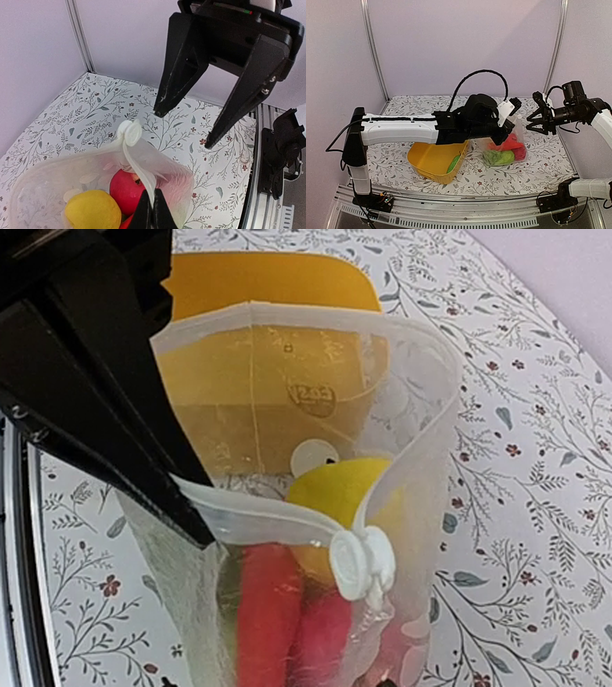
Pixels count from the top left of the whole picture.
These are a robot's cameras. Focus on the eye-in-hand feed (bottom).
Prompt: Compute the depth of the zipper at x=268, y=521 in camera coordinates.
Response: 4.2 inches

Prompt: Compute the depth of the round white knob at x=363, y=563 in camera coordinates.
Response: 3.7 inches

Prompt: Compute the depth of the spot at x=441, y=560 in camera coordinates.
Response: 15.5 inches

